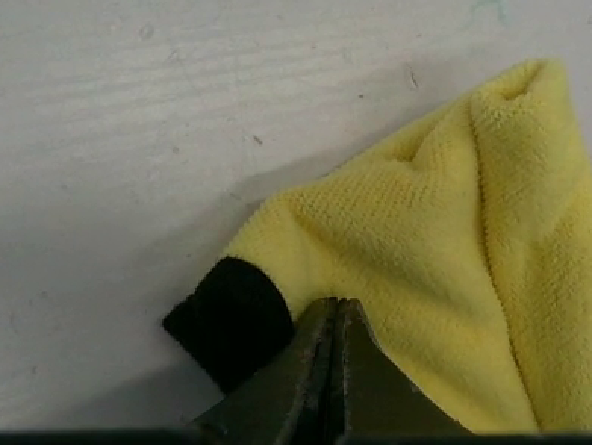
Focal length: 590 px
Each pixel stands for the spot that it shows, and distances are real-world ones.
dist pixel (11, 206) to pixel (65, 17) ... 4.3 centimetres
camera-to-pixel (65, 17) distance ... 13.5 centimetres
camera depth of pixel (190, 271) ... 14.6 centimetres
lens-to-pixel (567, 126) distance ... 13.3 centimetres
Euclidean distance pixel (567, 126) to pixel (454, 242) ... 3.9 centimetres
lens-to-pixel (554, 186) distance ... 13.6 centimetres
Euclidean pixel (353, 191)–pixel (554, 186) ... 4.9 centimetres
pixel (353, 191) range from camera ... 13.9 centimetres
